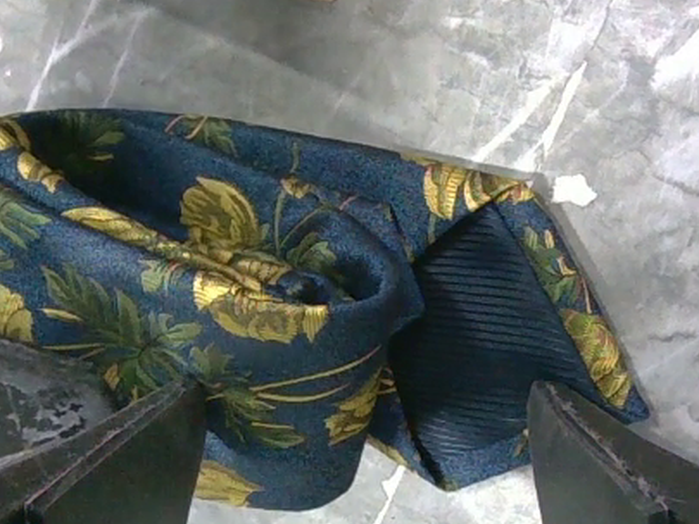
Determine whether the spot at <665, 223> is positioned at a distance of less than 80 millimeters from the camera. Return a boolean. False
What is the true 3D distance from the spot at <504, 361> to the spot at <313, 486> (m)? Around 0.047 meters, point to point.
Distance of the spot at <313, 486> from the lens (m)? About 0.150 meters from the camera.
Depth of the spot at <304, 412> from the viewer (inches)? Somewhere near 5.6 inches.
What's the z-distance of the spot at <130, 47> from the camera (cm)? Estimated at 21.8 centimeters.
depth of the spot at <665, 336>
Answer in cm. About 13.5 centimeters from the camera.
